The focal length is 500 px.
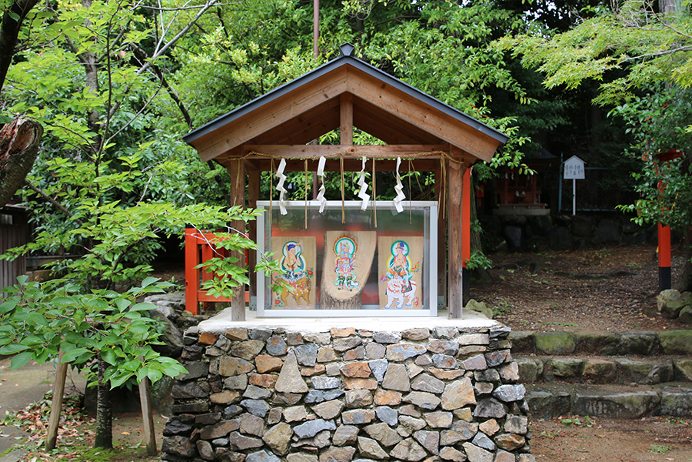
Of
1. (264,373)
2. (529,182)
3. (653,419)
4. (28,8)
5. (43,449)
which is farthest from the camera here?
(529,182)

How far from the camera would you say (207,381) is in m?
4.77

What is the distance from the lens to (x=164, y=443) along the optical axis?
470 centimetres

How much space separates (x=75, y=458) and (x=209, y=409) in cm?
167

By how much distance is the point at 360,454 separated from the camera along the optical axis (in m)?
4.62

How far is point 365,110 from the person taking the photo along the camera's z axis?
5586 millimetres

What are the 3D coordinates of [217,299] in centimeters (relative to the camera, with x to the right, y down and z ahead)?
(-135, 72, 518)

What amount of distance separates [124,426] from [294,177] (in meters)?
4.27

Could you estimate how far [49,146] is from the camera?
675 cm

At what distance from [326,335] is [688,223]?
21.2ft

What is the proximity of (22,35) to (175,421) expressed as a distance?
3.96m

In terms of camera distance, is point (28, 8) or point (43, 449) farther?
point (43, 449)

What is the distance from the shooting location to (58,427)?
5.76 m

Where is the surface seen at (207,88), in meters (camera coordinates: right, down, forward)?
(-2.45, -2.51, 8.73)

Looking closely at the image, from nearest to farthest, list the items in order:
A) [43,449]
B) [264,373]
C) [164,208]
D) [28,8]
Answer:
[28,8]
[164,208]
[264,373]
[43,449]

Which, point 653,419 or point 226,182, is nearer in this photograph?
point 653,419

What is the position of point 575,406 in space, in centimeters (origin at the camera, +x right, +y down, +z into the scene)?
(311, 238, 672)

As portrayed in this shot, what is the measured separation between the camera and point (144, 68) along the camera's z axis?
6098 mm

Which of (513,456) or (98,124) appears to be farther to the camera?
(98,124)

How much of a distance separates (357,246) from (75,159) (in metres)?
3.54

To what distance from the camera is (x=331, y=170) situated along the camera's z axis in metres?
6.29

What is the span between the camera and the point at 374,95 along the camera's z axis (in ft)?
16.3

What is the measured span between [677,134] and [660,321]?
3.16m
